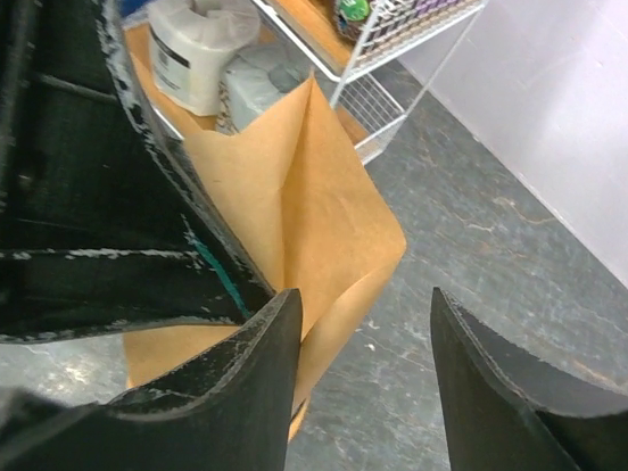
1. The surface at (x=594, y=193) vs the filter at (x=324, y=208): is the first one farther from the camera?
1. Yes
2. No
1. Yes
